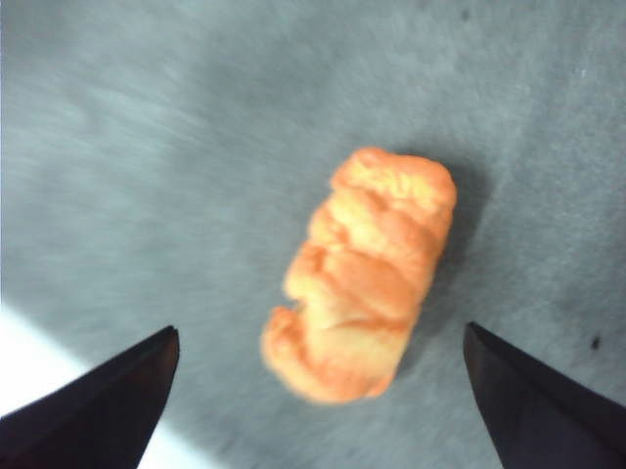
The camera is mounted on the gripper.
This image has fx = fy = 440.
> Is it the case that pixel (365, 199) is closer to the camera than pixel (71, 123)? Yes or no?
yes
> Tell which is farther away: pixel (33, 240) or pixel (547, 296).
pixel (33, 240)
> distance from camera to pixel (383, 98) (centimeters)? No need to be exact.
around 23cm
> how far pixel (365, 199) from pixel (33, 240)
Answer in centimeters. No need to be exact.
around 24cm
